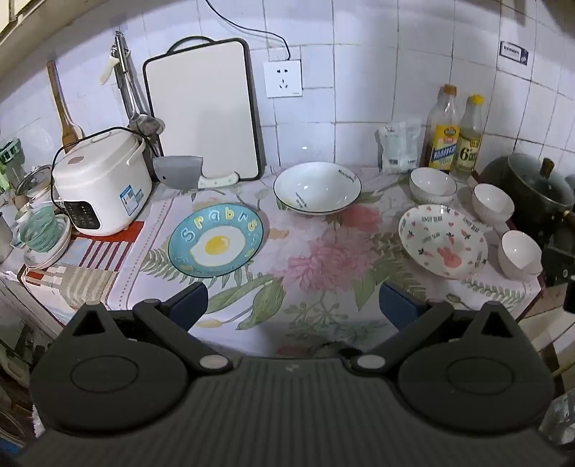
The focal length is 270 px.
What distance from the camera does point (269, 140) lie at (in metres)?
0.69

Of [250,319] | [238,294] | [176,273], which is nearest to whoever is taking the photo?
[250,319]

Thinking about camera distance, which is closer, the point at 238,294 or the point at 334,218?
the point at 238,294

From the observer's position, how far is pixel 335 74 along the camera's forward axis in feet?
1.81

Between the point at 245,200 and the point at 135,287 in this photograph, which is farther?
the point at 245,200

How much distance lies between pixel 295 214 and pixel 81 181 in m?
0.49

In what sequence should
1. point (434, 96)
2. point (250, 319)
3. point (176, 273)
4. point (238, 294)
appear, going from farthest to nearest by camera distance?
point (434, 96) → point (176, 273) → point (238, 294) → point (250, 319)

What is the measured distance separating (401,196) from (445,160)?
0.581 ft

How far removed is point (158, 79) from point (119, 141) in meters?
0.18

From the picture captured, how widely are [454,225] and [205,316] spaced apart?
529mm

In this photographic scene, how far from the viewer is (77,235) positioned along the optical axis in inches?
23.05

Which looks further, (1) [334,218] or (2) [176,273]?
(1) [334,218]

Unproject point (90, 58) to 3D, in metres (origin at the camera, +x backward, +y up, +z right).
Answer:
(-0.487, 0.461, -0.556)

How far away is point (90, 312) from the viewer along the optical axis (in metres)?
0.07

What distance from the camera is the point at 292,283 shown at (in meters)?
0.46

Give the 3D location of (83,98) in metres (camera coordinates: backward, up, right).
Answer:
(-0.570, 0.378, -0.625)

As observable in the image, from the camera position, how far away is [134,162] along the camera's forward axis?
580 mm

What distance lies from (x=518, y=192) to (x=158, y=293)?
0.86m

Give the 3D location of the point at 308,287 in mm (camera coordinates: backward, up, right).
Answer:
(-449, -111, 32)

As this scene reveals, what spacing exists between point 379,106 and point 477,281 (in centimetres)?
46.1

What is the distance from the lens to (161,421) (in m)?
0.04

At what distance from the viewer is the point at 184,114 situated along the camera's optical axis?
0.60m

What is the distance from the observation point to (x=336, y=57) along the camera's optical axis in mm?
523
